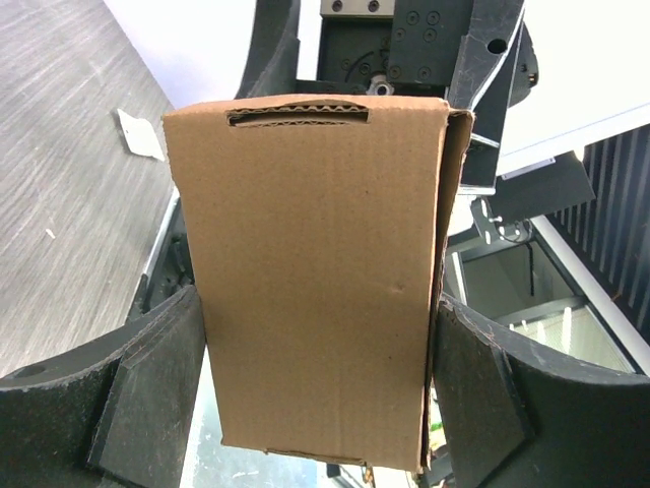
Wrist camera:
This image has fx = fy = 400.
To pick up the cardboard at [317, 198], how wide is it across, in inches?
Something like 3.1 in.
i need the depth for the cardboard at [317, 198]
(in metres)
Estimated at 0.116 m.
